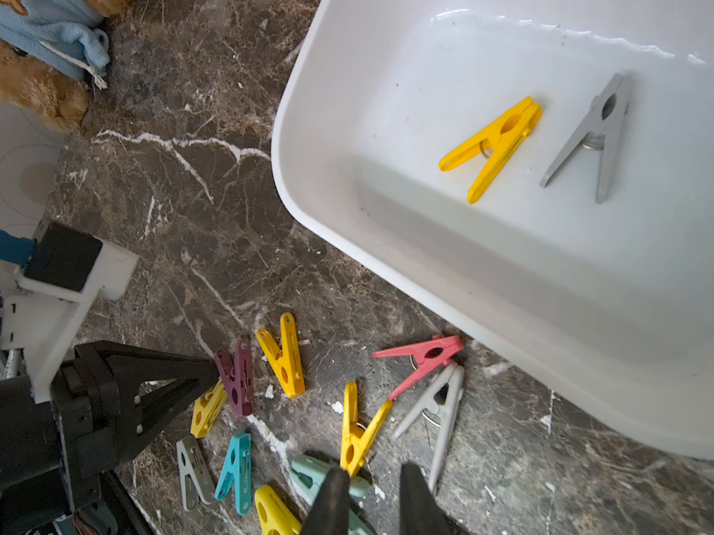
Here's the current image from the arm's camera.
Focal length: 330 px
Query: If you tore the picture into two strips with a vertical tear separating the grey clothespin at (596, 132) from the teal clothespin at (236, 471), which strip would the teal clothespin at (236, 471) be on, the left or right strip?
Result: left
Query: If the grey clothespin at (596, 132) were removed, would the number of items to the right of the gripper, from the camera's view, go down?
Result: yes
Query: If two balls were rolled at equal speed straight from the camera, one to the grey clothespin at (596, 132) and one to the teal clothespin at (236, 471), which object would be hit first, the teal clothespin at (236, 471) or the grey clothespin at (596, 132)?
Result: the grey clothespin
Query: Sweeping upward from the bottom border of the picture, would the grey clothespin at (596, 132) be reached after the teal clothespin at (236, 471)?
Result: yes
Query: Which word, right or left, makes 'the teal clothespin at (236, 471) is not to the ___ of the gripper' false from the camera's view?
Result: left
